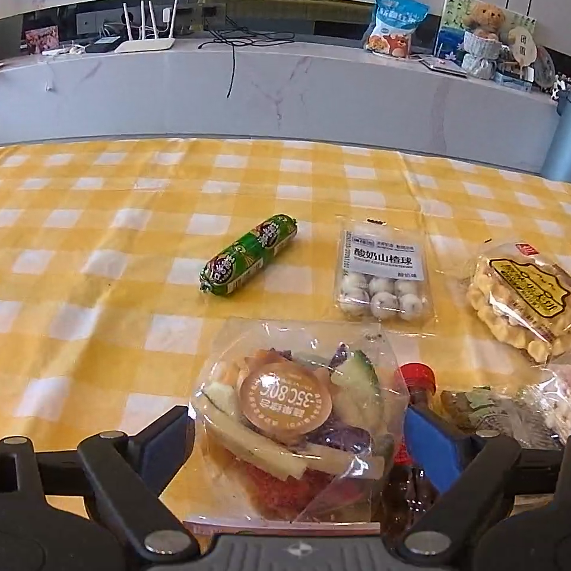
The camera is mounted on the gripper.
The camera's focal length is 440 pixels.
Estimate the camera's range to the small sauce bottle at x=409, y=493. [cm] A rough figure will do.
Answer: About 16 centimeters.
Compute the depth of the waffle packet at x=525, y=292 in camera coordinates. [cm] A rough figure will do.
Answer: About 25 centimeters.
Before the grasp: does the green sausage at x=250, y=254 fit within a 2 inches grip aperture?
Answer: Yes.
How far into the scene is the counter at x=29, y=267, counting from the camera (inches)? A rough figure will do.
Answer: About 11 inches.
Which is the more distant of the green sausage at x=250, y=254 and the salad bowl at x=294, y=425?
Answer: The green sausage.
